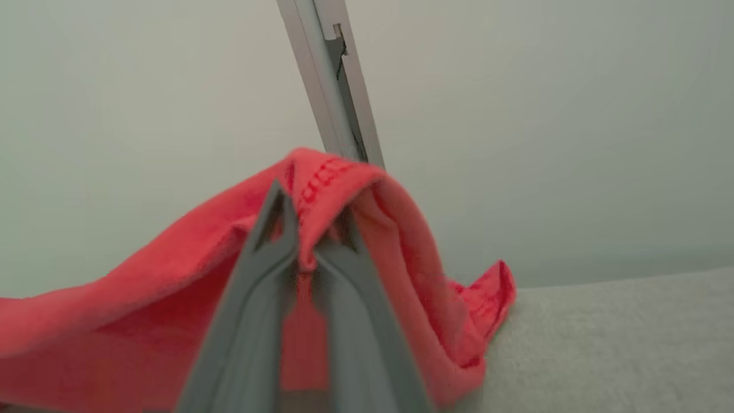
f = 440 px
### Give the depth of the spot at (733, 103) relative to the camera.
44.2 centimeters

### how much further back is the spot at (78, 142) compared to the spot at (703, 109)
9.4 centimeters

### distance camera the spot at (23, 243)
66.8 centimeters

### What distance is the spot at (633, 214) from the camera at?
52.3 centimeters

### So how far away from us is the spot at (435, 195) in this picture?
53.8 centimeters

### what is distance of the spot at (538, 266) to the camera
58.1 centimeters

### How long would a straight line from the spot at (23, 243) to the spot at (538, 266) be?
79.6 centimeters

